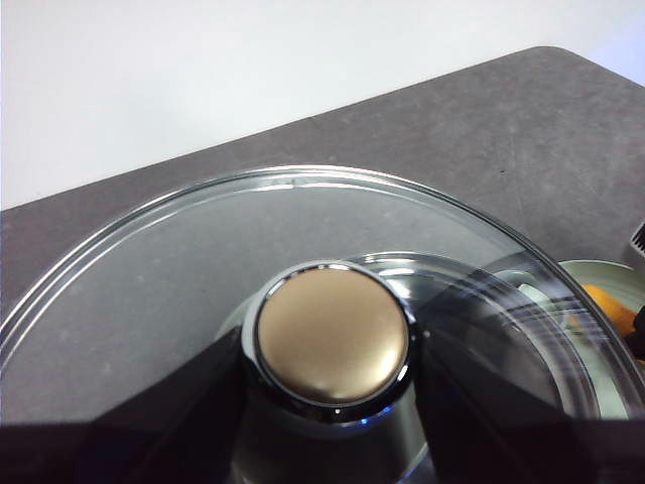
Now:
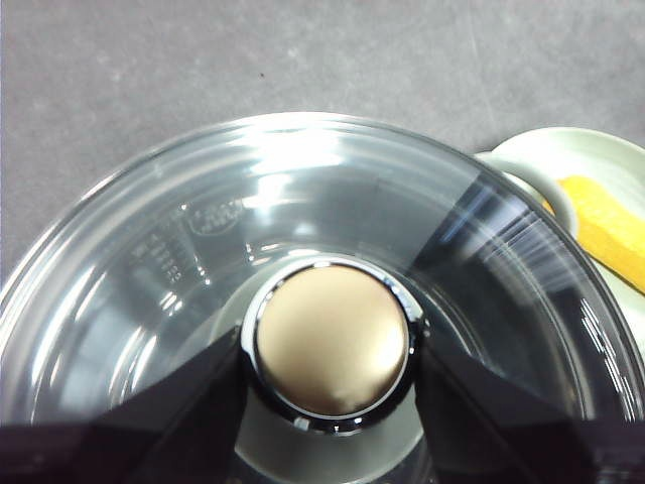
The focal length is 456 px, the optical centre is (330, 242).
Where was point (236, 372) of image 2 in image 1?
on the gripper
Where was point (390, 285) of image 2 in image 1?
moved
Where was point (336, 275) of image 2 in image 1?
moved
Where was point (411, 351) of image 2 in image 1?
moved
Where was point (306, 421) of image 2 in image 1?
moved
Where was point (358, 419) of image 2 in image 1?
moved
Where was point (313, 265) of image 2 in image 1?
moved
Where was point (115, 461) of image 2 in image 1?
on the gripper
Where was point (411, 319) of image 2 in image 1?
on the gripper
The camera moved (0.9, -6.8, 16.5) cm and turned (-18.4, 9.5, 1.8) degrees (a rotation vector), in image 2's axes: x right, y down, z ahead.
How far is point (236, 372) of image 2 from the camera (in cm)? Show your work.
Same point in image 1: it moves with the camera, so can't triangulate
Depth ~ 10.8 cm
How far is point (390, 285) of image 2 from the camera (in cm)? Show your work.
Same point in image 1: it moved, so can't triangulate
Depth ~ 11.2 cm
